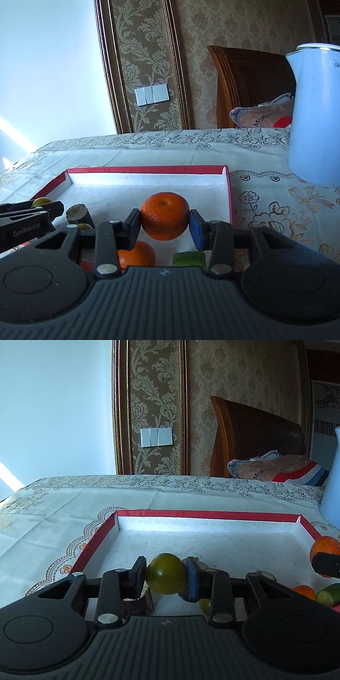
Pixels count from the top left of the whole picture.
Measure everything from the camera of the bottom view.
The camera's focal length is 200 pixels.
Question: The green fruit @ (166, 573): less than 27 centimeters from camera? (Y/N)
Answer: Y

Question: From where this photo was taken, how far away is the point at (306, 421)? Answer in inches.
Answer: 85.1 inches

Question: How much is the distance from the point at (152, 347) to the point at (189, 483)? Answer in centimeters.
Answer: 74.5 centimeters

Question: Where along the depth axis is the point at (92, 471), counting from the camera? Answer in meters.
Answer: 0.828 meters

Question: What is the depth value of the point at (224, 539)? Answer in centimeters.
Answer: 28.3 centimeters

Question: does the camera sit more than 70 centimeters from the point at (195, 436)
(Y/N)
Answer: Y

